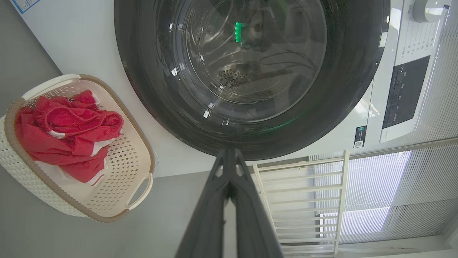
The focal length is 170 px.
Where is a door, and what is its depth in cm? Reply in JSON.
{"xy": [344, 107], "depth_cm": 33.3}
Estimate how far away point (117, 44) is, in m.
0.322
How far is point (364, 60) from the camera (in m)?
0.283
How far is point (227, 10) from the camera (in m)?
0.341
